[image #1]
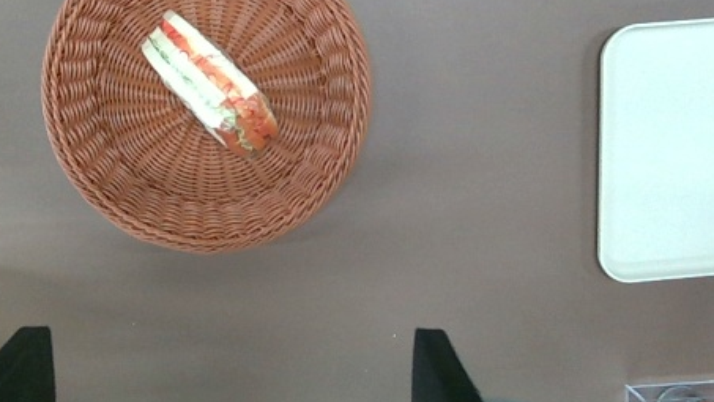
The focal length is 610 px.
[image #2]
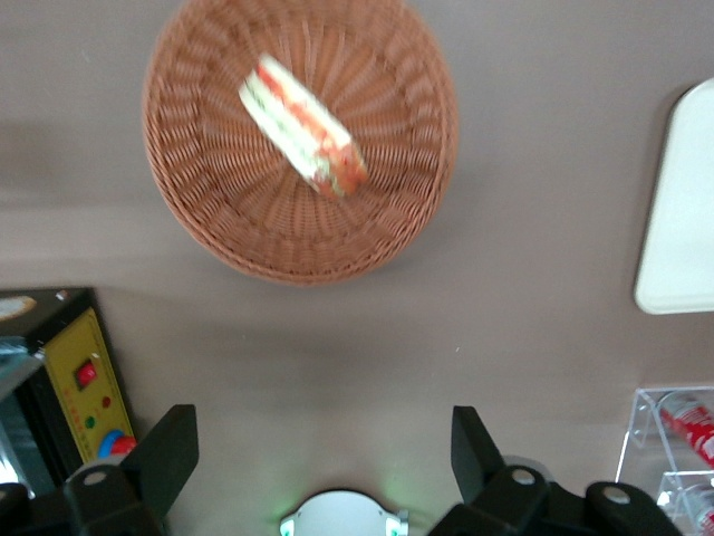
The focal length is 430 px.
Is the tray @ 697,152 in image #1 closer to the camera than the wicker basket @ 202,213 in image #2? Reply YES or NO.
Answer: NO.
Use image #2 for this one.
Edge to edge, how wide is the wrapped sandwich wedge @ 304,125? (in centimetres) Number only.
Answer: 5.2
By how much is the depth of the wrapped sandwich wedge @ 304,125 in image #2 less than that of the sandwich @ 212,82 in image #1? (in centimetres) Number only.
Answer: 13.6
